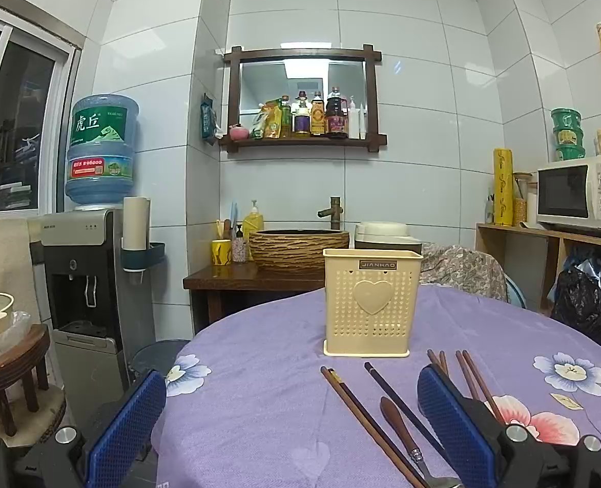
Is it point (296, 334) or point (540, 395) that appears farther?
point (296, 334)

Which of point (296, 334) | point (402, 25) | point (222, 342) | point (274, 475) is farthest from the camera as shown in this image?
point (402, 25)

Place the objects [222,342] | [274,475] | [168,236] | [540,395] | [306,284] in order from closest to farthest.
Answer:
[274,475] < [540,395] < [222,342] < [306,284] < [168,236]

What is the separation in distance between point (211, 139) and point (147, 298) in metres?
0.677

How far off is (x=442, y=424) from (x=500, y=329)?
0.569 m

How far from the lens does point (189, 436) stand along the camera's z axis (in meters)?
0.252

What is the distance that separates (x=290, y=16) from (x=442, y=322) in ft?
5.341

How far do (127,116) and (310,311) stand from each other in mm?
887

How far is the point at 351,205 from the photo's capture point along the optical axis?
1447 mm

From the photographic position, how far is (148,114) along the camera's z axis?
1041 millimetres

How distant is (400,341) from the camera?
43.4cm

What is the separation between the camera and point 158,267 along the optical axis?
1.095 m

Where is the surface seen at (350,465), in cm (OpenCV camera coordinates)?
(4.6, 18.9, 22.0)

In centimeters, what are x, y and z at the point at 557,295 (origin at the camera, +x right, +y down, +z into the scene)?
(82.2, 13.3, 74.3)

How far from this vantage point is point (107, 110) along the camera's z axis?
82.7cm

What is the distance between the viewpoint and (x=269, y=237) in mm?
1060

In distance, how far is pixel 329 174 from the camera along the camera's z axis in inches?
56.63

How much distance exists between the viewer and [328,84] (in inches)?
55.23

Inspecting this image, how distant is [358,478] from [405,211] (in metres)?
1.361

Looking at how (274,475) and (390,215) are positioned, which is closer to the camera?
(274,475)

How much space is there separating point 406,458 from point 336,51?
158.7 cm

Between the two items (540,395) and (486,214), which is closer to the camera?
(540,395)

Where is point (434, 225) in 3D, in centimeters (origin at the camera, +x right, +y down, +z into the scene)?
(65.3, -10.4, 143.7)
